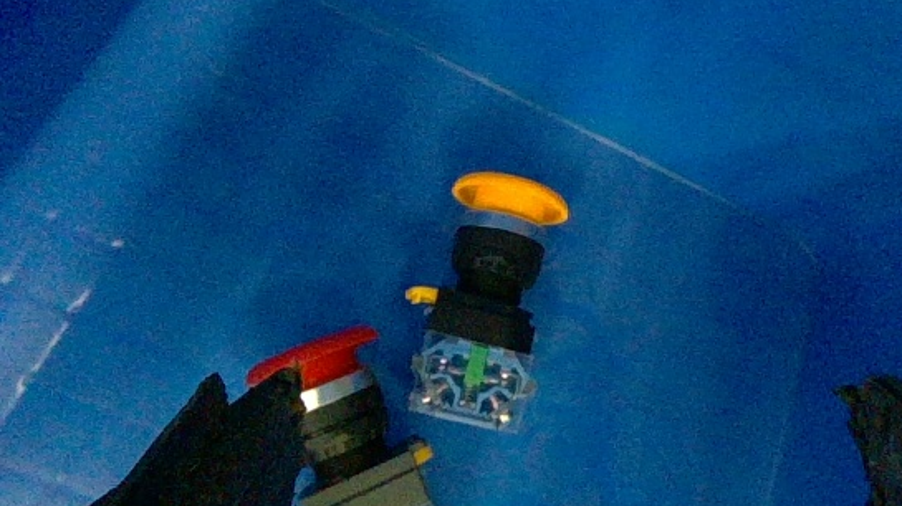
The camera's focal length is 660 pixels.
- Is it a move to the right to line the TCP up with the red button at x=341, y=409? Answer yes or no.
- No
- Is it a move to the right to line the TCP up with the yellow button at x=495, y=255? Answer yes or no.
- No
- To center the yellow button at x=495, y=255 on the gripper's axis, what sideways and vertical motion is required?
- 19mm to the left, then 38mm down
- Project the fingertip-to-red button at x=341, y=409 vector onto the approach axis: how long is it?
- 61mm
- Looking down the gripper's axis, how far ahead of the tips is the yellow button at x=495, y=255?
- 104mm
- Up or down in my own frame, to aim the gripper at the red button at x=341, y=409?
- Down
